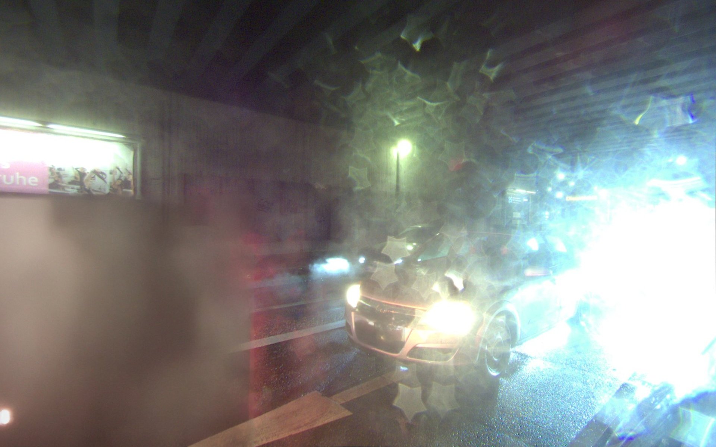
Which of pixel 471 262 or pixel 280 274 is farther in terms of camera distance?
pixel 280 274

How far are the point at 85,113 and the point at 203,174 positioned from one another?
121 inches

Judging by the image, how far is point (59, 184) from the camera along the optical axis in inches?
338

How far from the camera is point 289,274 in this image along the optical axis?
347 inches

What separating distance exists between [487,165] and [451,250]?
59.5 feet

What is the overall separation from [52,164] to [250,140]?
5.10m

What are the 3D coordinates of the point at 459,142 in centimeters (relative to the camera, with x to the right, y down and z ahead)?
(568, -391, 1972)

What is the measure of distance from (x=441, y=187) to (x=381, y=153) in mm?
4654

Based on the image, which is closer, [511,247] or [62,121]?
[511,247]

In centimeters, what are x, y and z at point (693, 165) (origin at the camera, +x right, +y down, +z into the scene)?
(5537, -845, 6029)

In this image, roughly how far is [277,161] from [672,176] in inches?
2887

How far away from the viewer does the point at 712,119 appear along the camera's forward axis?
13.8 metres

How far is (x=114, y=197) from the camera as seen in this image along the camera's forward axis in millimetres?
9309

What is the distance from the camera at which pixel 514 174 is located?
24493 mm

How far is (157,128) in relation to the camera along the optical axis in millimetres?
10041

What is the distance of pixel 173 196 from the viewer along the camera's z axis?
34.1 feet

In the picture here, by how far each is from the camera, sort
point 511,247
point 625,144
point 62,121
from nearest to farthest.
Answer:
point 511,247, point 62,121, point 625,144

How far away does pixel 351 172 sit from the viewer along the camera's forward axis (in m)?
14.8

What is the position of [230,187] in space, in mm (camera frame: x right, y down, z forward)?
(-3794, -950, 11463)

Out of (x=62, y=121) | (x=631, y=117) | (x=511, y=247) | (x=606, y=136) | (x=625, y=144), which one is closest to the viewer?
(x=511, y=247)

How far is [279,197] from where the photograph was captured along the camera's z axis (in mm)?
12600

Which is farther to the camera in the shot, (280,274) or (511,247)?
(280,274)

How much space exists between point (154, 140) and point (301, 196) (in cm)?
496
